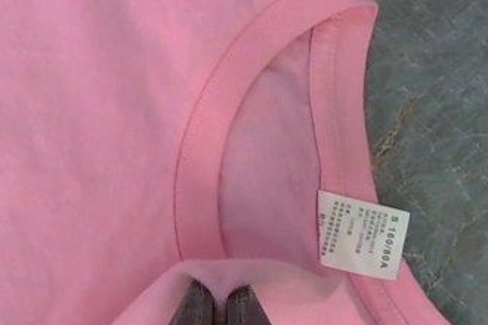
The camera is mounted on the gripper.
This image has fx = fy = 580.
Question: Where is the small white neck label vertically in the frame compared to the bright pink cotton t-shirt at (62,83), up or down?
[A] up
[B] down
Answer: B

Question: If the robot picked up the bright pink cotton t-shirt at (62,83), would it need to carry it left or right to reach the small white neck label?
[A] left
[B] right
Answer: B

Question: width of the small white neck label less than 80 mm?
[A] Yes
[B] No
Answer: A

